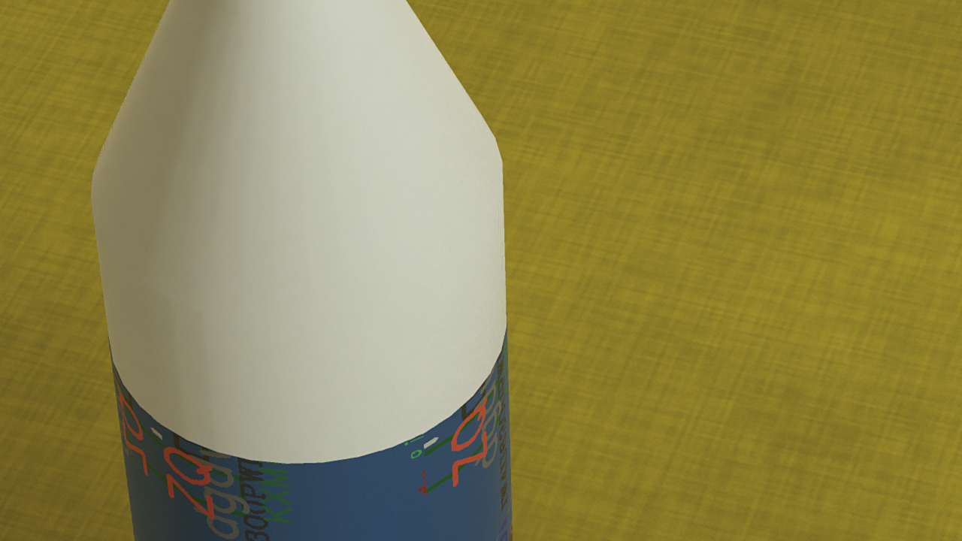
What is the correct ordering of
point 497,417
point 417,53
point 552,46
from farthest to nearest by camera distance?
point 552,46 > point 497,417 > point 417,53

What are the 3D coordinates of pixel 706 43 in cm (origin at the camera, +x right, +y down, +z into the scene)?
(6.1, -6.1, 99.8)

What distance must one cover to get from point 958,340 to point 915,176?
0.06 meters

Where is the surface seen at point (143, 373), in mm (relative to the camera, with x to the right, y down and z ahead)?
(-62, 19, 683)

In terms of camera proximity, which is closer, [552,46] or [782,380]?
[782,380]

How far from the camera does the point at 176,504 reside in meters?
0.70

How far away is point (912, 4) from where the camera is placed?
1008mm

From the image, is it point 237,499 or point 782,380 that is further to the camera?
point 782,380

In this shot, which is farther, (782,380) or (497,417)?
(782,380)

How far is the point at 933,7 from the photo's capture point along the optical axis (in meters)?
1.01

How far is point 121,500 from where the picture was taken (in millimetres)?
880

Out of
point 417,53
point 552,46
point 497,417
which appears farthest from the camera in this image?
point 552,46

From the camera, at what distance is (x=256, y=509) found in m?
0.69

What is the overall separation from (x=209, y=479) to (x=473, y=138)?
0.267 ft

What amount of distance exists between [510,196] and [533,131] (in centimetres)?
2.6

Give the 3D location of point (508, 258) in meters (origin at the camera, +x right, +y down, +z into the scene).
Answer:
(0.007, -0.003, 0.938)

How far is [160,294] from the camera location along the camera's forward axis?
0.66 m

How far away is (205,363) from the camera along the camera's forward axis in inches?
26.25

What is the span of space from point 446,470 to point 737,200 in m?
0.27

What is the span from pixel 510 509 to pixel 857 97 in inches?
10.88

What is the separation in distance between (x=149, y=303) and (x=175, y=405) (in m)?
0.02

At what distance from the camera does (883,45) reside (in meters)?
0.99

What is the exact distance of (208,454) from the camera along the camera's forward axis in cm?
68.4
